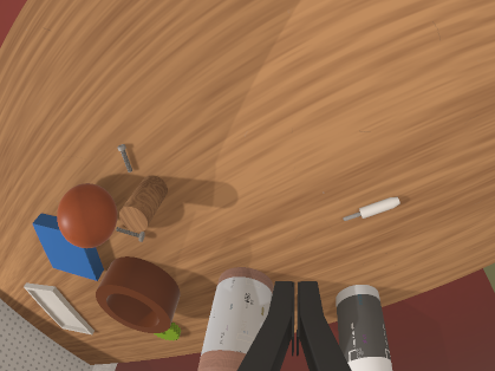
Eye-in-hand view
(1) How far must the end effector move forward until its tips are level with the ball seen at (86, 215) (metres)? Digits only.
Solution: 0.094
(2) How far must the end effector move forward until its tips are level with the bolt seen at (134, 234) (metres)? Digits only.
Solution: 0.136
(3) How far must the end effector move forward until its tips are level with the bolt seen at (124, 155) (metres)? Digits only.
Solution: 0.144
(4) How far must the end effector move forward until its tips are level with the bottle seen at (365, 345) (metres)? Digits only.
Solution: 0.053
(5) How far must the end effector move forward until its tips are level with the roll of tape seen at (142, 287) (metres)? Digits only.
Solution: 0.101
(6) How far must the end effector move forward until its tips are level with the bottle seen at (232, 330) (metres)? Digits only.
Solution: 0.055
